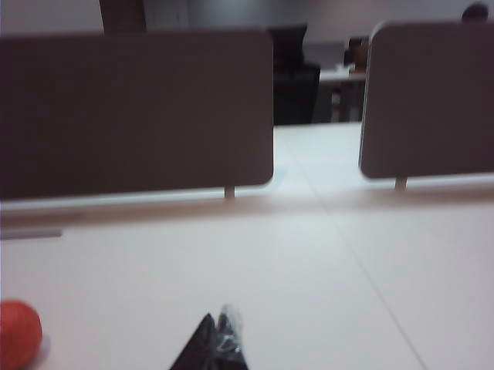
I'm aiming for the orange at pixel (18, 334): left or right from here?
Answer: left
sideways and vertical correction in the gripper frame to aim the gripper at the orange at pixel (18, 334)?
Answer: left by 23.6 centimetres; down by 24.1 centimetres
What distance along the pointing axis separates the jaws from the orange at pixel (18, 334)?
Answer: ~16.1 centimetres
